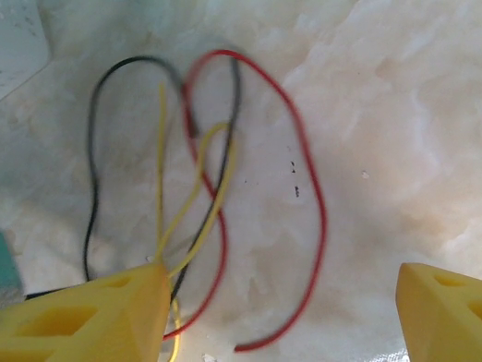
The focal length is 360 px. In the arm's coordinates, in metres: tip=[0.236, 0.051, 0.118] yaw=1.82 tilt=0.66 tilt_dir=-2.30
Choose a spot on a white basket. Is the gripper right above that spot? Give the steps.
White basket: at (17, 48)
Going straight down, the gripper lands at: (363, 225)
Offset right in the image: about -0.236 m
Offset up in the image: about 0.119 m
Image right, in the arm's axes = (cos(yaw), sin(yaw)) = (cos(1.82), sin(1.82)) = (-0.247, 0.969)
Image up, in the arm's axes = (-sin(yaw), cos(yaw)) = (-0.969, -0.247)
Move = offset right * image right + offset up * image up = -0.236 * (-0.247, 0.969) + 0.119 * (-0.969, -0.247) = (-0.057, -0.258) m
New position = tip + move = (0.236, 0.051) + (-0.057, -0.258) = (0.179, -0.207) m
Distance to move = sqrt((-0.057)^2 + (-0.258)^2) = 0.264 m
Lined up (within 0.02 m)? 0.264 >= 0.02, so no
